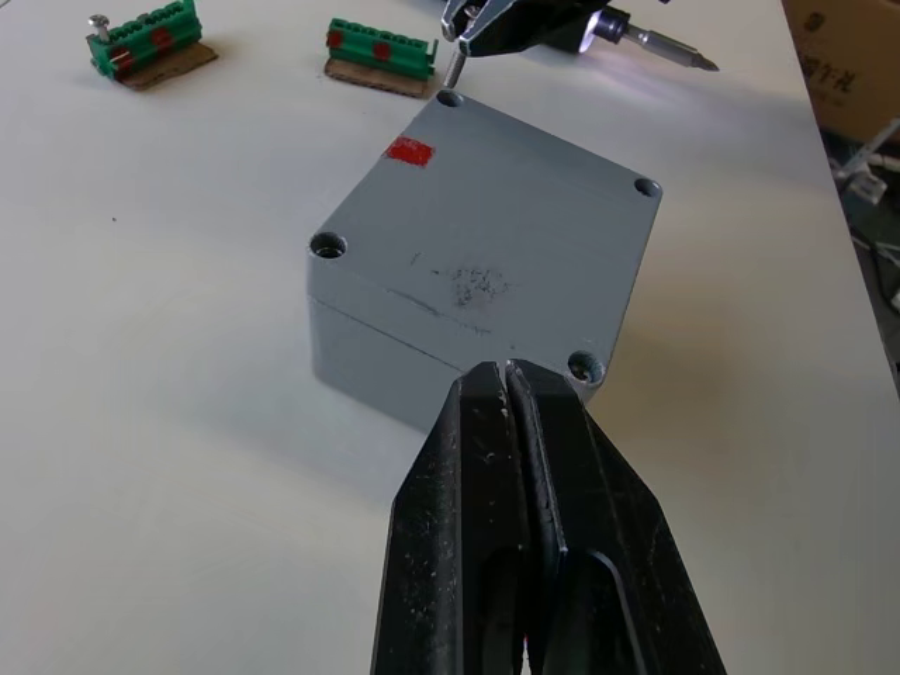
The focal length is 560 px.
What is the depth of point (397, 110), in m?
0.240
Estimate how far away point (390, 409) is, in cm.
15.7
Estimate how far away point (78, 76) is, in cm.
20.7
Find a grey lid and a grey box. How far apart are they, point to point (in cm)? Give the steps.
Grey lid: pixel (492, 211), depth ~ 14.1 cm
Grey box: pixel (369, 359), depth ~ 14.2 cm
Offset across the image ~ 4.9 cm
Depth offset = 14.2 - 14.1 = 0.1 cm
Distance = sqrt(offset across the image**2 + depth offset**2) = sqrt(4.9**2 + 0.1**2) = 4.9 cm
